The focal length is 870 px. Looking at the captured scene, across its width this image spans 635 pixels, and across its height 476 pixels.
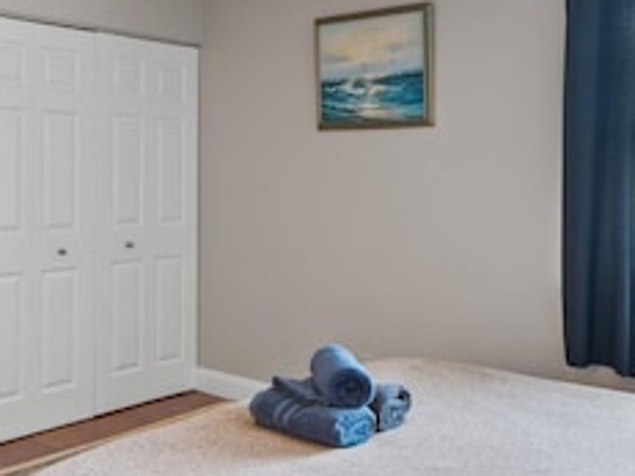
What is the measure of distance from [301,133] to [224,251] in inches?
34.5

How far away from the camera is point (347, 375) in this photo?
2696 millimetres

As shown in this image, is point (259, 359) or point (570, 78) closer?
point (570, 78)

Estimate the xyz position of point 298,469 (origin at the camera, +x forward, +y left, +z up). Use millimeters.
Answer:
(2361, 57, -598)

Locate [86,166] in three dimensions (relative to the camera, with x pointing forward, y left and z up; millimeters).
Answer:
(4396, 1193, 374)

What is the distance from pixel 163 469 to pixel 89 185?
2.41 m

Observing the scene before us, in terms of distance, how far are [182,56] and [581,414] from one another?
9.81ft

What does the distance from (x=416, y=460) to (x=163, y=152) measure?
2.83 metres

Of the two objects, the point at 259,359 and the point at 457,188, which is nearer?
the point at 457,188

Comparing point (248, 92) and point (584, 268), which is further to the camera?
point (248, 92)

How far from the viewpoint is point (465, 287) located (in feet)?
13.2

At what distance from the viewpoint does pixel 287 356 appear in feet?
15.6

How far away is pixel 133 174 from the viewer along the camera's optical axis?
4657 millimetres

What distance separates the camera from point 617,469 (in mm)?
2432

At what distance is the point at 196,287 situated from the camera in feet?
16.8

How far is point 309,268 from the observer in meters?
4.62

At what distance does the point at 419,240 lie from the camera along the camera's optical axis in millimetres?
4180

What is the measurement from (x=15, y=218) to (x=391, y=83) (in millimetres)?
1922

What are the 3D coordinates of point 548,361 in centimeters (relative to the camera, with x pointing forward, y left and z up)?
(380, -96, -51)

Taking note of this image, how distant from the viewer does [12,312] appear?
163 inches

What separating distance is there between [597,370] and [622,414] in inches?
29.5
